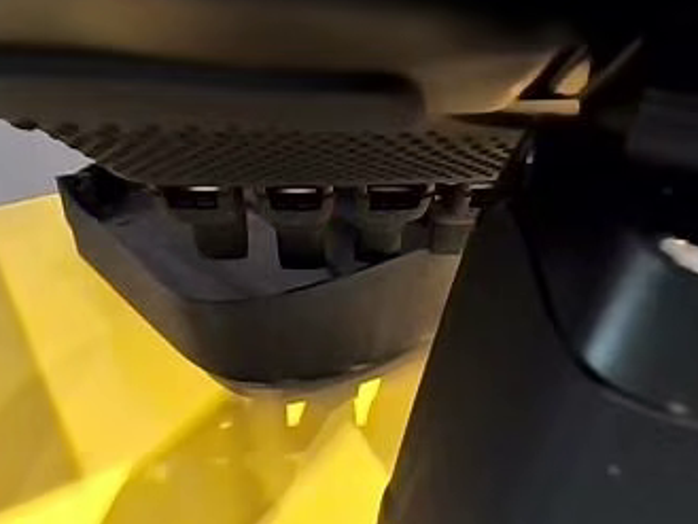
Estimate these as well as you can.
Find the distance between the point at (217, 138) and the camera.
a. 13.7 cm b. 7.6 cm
b
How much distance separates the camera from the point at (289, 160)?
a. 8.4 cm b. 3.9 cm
a
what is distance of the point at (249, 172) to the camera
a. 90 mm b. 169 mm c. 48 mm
a
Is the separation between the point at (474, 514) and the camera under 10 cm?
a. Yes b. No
a
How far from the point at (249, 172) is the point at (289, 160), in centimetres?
0.9 cm.
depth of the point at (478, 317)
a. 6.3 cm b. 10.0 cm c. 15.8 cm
a
